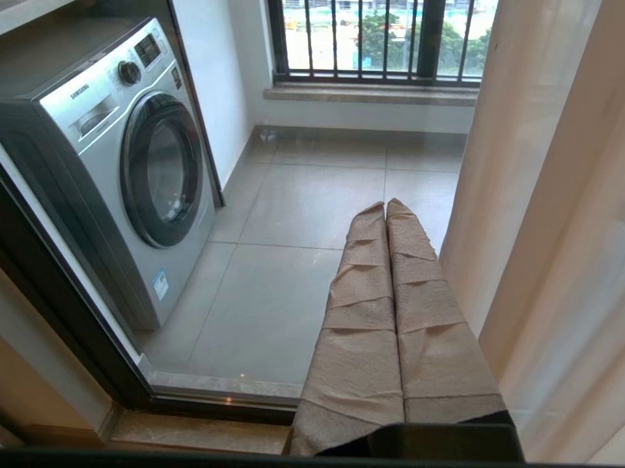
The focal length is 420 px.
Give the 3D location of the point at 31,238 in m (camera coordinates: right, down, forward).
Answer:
(-0.481, 0.008, 0.766)

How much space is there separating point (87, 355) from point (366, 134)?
1362mm

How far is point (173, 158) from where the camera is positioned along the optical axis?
4.191 ft

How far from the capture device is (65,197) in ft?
3.244

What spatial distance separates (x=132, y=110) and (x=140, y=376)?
67.2cm

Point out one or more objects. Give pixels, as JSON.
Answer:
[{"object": "sheer curtain", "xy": [614, 227]}]

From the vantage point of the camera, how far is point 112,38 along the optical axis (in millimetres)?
1034

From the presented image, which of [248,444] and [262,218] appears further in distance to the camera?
[262,218]

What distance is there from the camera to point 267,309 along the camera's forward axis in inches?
54.20

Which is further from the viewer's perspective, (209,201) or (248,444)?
(209,201)

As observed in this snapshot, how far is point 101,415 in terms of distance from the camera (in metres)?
1.117

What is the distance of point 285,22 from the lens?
174.8 centimetres

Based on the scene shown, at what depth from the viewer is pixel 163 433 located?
1.124m

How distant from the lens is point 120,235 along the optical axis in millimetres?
1086

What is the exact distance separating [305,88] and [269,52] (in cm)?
20.5

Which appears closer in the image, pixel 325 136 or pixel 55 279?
pixel 55 279

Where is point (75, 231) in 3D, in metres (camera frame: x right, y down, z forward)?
(-0.568, -0.004, 1.063)

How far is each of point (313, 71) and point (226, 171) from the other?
59.3 cm
